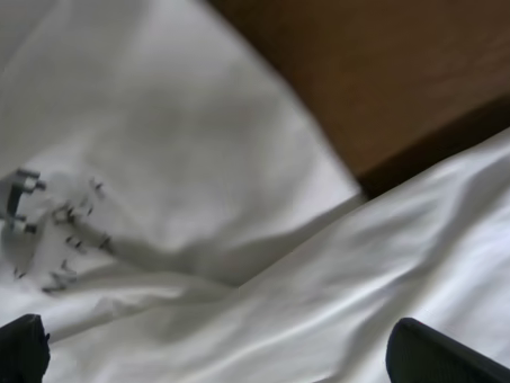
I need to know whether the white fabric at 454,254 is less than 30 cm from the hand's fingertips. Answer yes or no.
Yes.
